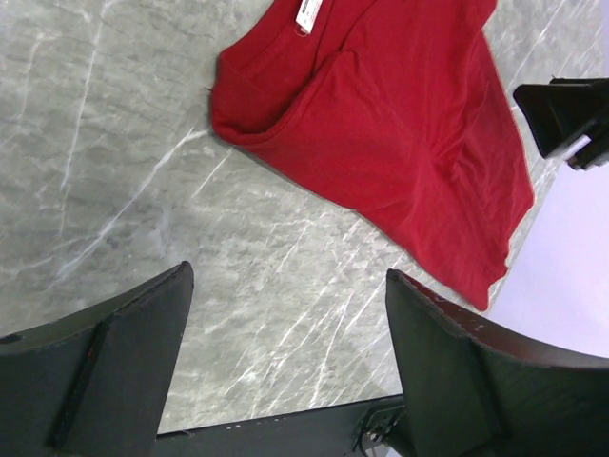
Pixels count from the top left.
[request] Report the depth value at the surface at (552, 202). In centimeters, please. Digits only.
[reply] 77
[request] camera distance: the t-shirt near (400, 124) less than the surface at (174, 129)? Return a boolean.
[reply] false
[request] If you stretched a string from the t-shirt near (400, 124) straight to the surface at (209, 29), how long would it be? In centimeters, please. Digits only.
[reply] 18
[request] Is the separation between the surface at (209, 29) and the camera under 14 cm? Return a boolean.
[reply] false
